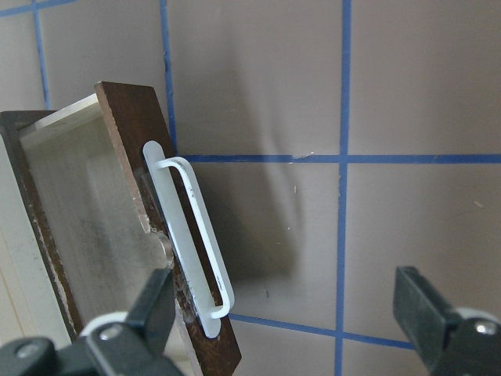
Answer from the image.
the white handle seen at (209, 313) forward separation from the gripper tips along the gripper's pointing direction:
17.9 centimeters
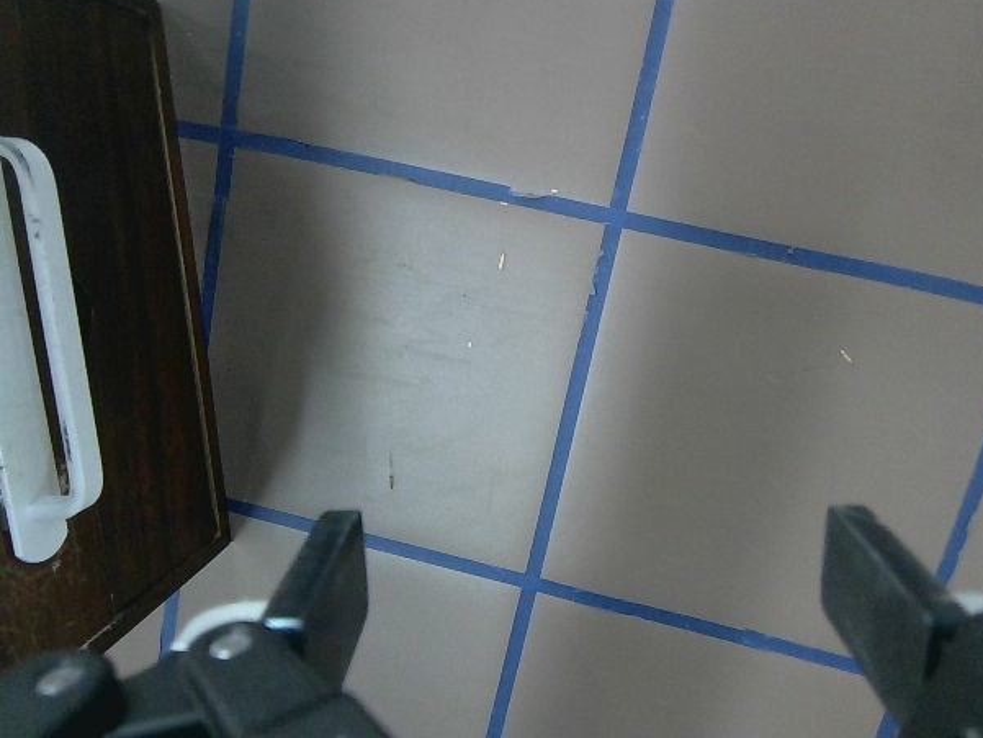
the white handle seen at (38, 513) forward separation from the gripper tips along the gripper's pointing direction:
15.2 centimeters
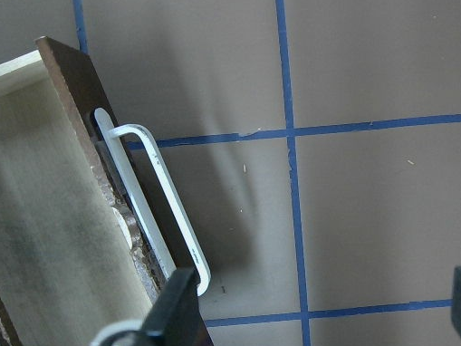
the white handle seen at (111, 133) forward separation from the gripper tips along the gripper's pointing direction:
20.5 centimeters
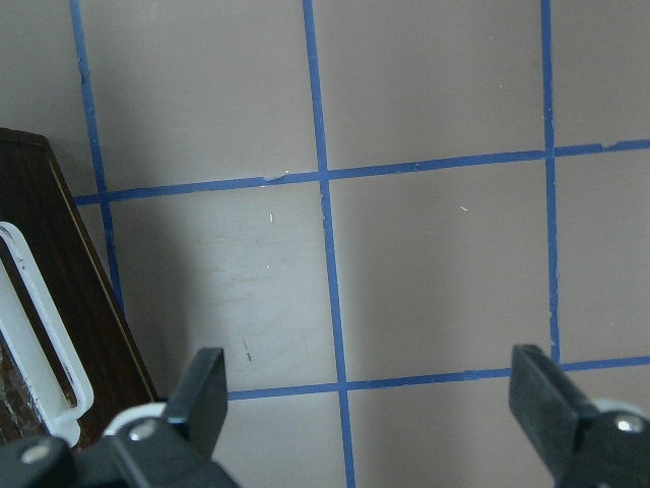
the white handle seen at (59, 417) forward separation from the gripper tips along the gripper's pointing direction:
17.1 centimeters
